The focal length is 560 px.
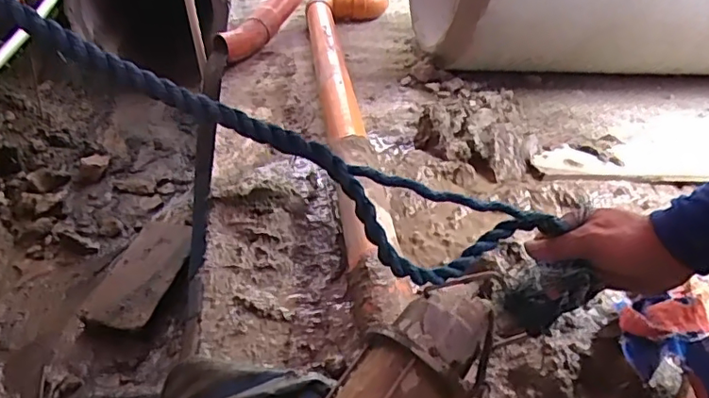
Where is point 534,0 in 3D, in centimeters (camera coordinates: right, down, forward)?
(40.7, -44.9, 127.2)

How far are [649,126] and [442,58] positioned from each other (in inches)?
20.93

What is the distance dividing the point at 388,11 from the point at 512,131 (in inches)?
43.58

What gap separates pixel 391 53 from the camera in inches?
67.92

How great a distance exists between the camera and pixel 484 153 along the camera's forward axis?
1078mm

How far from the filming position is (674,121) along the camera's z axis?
1443 millimetres

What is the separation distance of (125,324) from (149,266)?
179 mm

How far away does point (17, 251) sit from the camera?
1590 millimetres

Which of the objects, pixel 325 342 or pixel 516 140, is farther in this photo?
pixel 516 140

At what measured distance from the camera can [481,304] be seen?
59.0 centimetres

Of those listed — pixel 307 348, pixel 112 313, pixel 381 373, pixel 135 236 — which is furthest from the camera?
pixel 135 236

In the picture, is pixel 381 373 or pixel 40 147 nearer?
pixel 381 373

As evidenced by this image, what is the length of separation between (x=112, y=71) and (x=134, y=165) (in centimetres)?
161.6

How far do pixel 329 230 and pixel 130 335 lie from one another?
0.762m

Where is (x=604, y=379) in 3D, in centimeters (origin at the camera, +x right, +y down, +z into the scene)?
(31.4, 22.7, 72.9)

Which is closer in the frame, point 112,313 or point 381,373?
point 381,373

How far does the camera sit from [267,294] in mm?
863

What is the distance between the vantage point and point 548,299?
0.570 metres

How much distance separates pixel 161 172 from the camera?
1950 millimetres

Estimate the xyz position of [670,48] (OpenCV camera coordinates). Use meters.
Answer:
(0.766, -0.366, 1.382)

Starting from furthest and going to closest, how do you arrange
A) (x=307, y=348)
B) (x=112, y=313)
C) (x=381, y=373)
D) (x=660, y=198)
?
(x=112, y=313), (x=660, y=198), (x=307, y=348), (x=381, y=373)

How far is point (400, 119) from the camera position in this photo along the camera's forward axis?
135.1 cm

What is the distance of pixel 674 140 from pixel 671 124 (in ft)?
0.250
